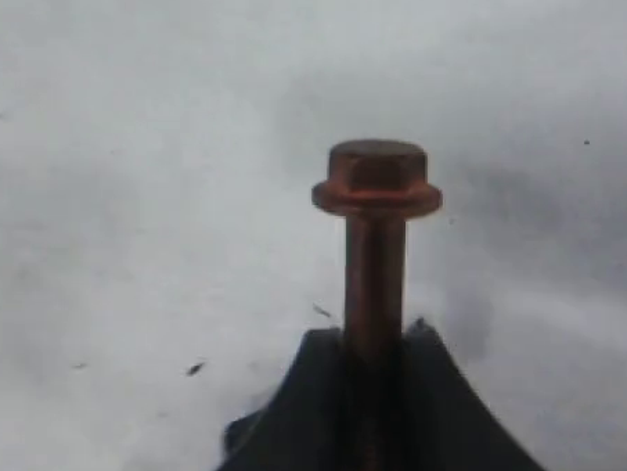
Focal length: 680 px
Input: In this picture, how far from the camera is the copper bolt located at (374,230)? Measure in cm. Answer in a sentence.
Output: The distance between the lens and the copper bolt located at (374,230) is 9.9 cm.
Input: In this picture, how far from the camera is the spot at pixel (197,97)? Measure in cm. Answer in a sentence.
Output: The distance between the lens and the spot at pixel (197,97) is 14.1 cm.
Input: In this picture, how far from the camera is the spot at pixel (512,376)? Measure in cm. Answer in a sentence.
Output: The distance between the lens and the spot at pixel (512,376) is 15.3 cm.
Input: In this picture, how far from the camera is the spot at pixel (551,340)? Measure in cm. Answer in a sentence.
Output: The distance between the lens and the spot at pixel (551,340) is 14.8 cm.
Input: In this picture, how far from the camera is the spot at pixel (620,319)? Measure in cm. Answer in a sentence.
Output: The distance between the lens and the spot at pixel (620,319) is 14.3 cm.
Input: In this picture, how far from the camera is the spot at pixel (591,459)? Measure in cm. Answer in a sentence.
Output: The distance between the lens and the spot at pixel (591,459) is 15.8 cm.
